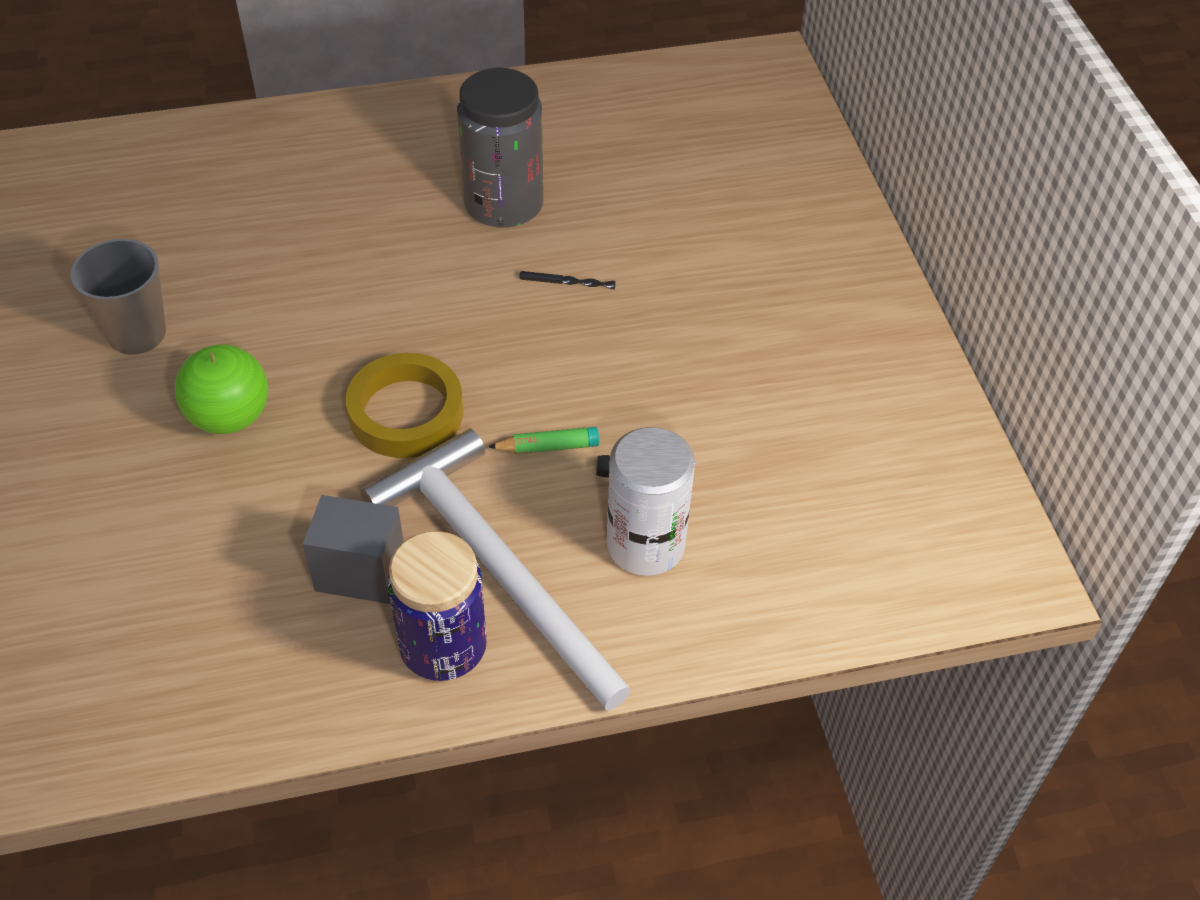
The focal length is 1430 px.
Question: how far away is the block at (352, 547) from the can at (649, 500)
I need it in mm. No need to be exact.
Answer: ~234 mm

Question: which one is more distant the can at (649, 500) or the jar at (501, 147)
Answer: the jar

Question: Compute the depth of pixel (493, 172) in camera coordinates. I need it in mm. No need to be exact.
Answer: ~1375 mm

